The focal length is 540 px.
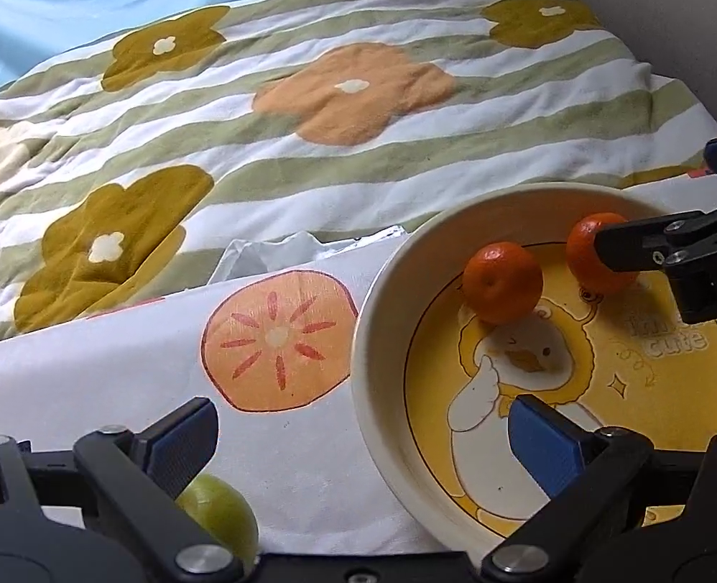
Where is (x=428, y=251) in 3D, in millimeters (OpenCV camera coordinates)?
(33, -19, 253)

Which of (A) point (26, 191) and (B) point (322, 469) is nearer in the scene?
(B) point (322, 469)

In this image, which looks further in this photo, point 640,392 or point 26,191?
point 26,191

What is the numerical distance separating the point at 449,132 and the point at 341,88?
193 millimetres

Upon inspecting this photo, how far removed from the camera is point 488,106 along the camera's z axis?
2.285ft

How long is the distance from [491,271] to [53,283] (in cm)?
58.2

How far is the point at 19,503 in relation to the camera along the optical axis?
7.0cm

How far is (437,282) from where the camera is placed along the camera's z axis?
257 millimetres

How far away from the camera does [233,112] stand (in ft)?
2.469

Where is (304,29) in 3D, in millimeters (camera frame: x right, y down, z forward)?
(-99, -482, 901)

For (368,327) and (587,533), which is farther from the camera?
(368,327)

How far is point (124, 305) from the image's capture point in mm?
527

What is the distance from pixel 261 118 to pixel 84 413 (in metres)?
0.570

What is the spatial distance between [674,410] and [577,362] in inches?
2.04

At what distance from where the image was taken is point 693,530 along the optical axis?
0.198 feet

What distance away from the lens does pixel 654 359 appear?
22.4 cm

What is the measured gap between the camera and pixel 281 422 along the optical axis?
0.778ft

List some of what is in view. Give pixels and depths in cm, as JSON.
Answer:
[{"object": "green fruit", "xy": [228, 512], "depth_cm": 17.4}, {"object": "cloth", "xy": [300, 476], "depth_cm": 22.0}]
